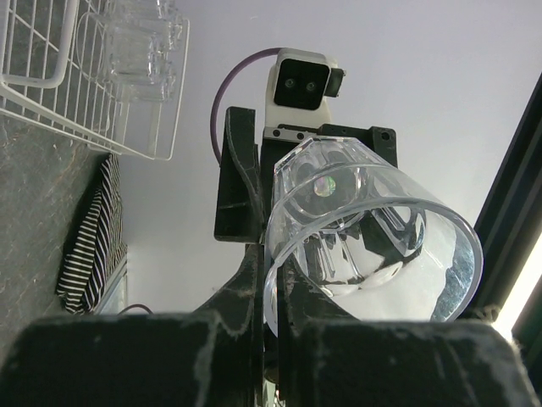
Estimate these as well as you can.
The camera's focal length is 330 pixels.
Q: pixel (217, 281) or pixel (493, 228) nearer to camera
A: pixel (217, 281)
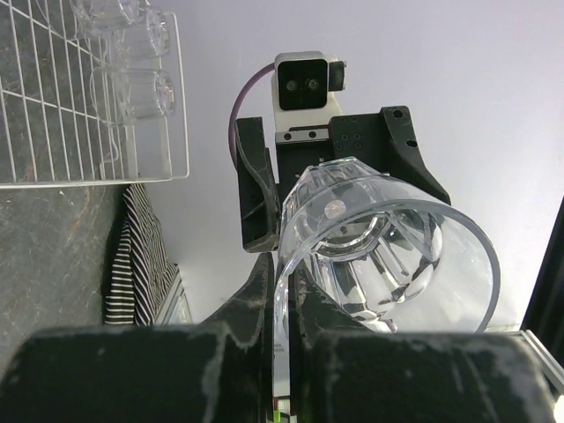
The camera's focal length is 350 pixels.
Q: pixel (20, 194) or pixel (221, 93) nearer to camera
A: pixel (20, 194)
